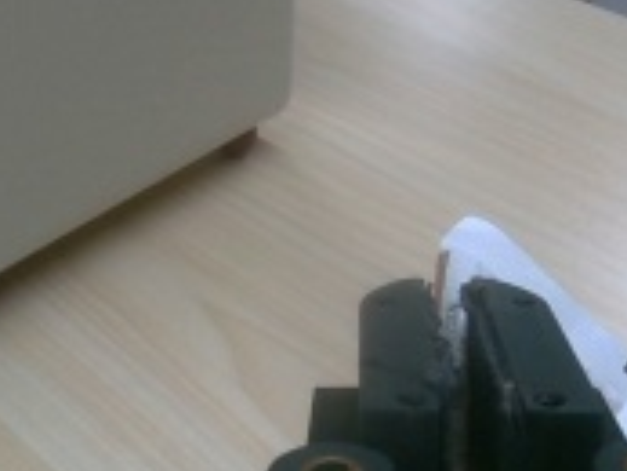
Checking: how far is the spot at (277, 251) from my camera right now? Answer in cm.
27.3
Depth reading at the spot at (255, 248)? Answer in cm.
27.3
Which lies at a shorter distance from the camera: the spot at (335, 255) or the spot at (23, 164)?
spot at (23, 164)
